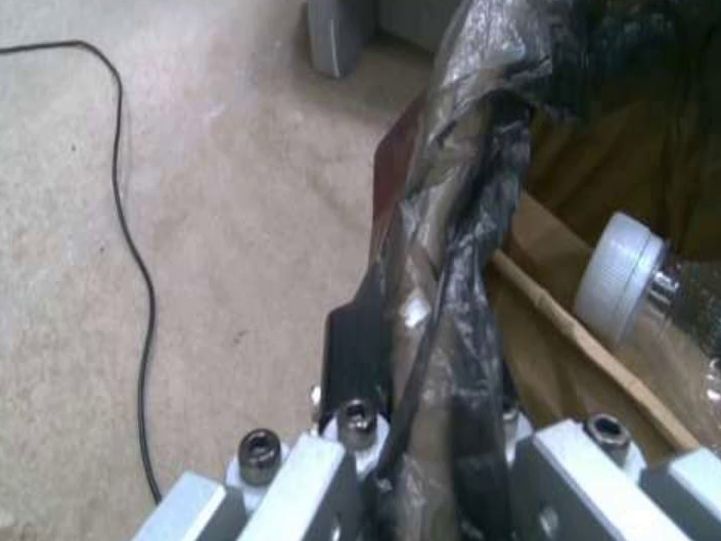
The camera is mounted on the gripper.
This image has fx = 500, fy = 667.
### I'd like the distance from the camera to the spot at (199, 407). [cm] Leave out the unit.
54.4

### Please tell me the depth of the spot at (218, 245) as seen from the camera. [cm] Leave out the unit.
65.9

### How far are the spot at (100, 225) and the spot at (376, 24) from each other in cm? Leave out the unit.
52.1

